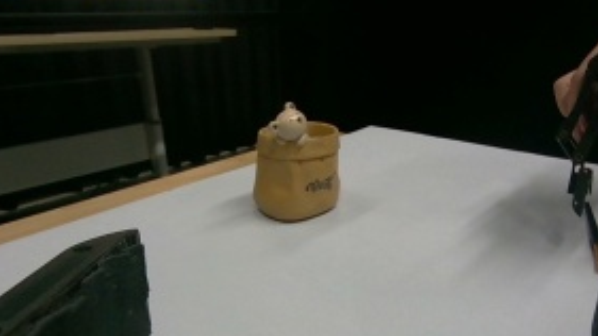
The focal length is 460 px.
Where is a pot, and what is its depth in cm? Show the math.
Position in the image: (299, 173)
Opposite edges: (296, 109), (296, 222)
Apparent size = 222 - 109 = 113 px
True size ≈ 10.3 cm
Depth = focal length · true size / apparent size = 460 · 10.3 / 113 = 41.9 cm
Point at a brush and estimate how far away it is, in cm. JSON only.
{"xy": [594, 239], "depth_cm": 40.2}
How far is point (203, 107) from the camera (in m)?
2.264
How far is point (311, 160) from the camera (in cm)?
42.1
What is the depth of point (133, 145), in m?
1.815
